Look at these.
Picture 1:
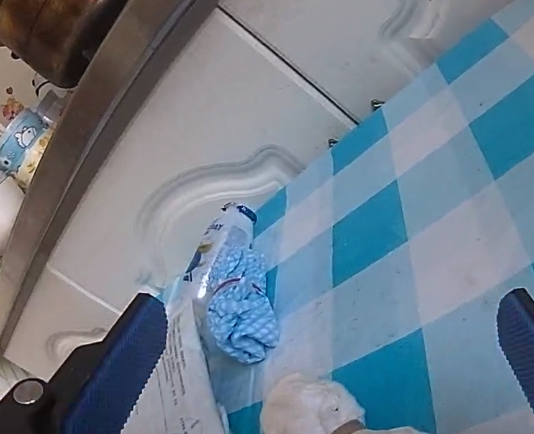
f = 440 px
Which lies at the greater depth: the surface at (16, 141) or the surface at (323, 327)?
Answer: Looks like the surface at (16, 141).
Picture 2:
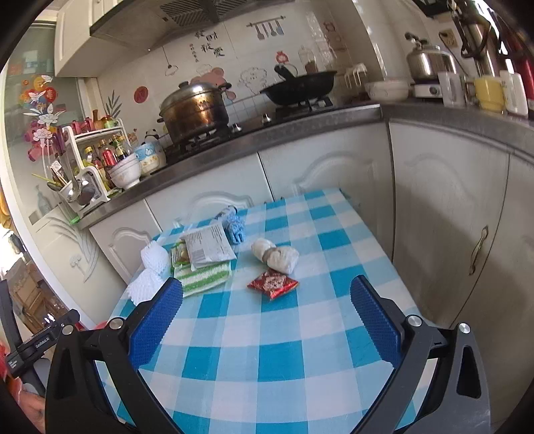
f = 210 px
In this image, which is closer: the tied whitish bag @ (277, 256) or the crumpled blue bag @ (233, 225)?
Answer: The tied whitish bag, it seems.
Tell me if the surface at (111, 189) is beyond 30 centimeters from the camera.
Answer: Yes
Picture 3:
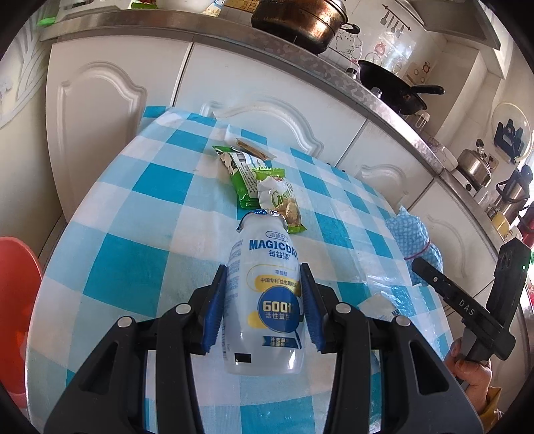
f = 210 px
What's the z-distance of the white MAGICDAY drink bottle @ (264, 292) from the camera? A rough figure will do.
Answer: 9 centimeters, roughly.
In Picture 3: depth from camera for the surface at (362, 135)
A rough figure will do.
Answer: I'd estimate 42 centimeters.
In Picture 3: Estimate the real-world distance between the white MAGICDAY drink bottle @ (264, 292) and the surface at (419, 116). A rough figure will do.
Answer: About 107 centimeters, straight-line.
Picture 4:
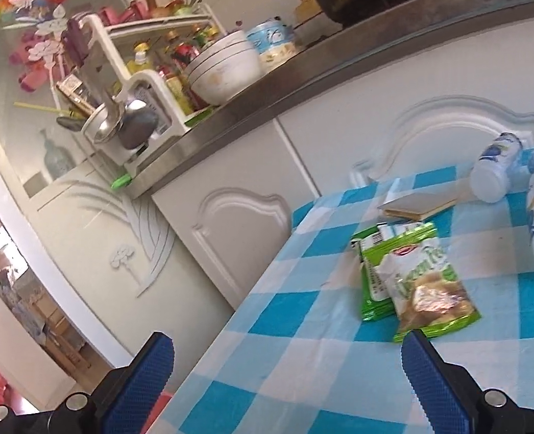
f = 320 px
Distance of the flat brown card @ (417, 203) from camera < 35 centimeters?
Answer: Yes
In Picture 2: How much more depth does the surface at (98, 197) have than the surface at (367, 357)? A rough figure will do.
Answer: Something like 43 centimeters.
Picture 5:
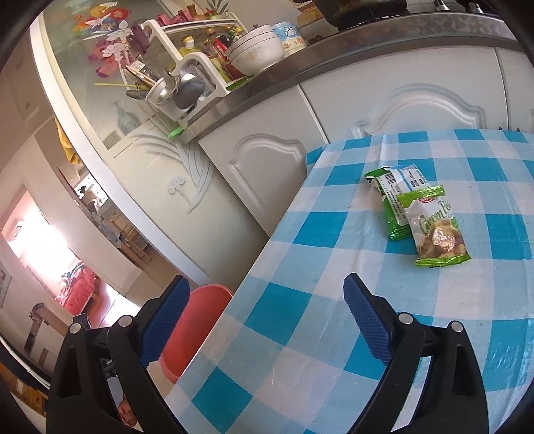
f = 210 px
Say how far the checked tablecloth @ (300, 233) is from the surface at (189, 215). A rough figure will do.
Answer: Close to 54 centimeters.
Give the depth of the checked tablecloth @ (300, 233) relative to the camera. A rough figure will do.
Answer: It's roughly 25 centimeters from the lens.
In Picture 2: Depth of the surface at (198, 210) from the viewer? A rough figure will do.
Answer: I'd estimate 64 centimeters.
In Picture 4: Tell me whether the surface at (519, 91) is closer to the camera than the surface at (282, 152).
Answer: Yes
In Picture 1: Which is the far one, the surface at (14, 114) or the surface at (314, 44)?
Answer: That would be the surface at (14, 114).
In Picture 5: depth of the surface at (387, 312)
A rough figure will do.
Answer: Estimated at 7 centimeters.
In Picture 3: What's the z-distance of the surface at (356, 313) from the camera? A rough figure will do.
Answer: Roughly 7 centimeters from the viewpoint.
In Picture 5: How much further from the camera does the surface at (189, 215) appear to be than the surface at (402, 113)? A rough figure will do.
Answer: Just about 42 centimeters.
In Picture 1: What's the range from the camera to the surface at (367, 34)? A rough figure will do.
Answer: 32 centimeters from the camera.
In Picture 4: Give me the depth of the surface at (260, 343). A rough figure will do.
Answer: The depth is 25 centimeters.
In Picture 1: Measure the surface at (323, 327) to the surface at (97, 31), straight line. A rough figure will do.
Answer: Around 47 centimeters, point to point.
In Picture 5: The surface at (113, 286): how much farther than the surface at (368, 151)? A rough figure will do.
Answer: By about 163 centimeters.
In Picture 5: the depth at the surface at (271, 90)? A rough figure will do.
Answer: About 36 centimeters.
